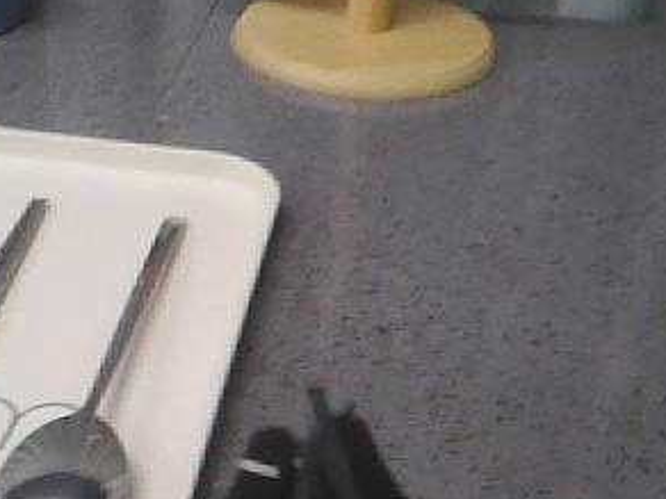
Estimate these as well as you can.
real distance the surface at (265, 167) to the surface at (400, 85):
11.2 cm
range to the surface at (106, 247):
43.5 cm
the surface at (318, 283) z-depth:
42.8 cm
